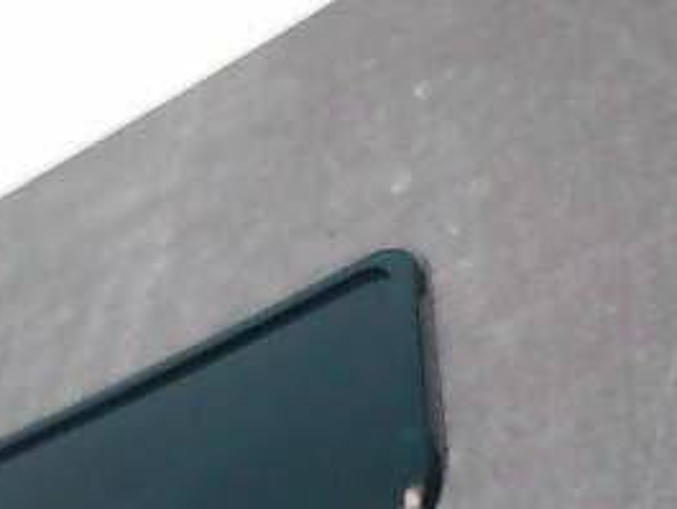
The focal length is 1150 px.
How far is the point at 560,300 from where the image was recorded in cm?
41.9

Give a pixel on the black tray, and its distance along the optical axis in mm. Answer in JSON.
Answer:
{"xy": [167, 505], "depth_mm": 454}

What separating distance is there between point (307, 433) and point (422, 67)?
0.27 meters

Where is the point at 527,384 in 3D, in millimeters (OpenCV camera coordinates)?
(66, 45, 396)

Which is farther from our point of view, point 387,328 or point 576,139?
point 576,139

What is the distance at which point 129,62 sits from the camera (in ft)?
2.71

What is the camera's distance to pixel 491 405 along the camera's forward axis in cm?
39.9

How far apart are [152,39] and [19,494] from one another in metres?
0.39

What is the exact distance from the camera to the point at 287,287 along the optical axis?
0.54 m

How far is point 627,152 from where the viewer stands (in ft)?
1.53

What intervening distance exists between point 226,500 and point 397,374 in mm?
80

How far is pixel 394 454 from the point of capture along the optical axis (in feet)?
1.30

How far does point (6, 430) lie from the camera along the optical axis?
0.59 metres

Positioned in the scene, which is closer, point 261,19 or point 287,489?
point 287,489

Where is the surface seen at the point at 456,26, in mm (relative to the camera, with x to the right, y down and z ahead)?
(66, -127, 652)

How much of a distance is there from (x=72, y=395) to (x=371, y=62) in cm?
25.9

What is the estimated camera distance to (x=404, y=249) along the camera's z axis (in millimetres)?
507

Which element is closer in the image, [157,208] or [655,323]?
[655,323]
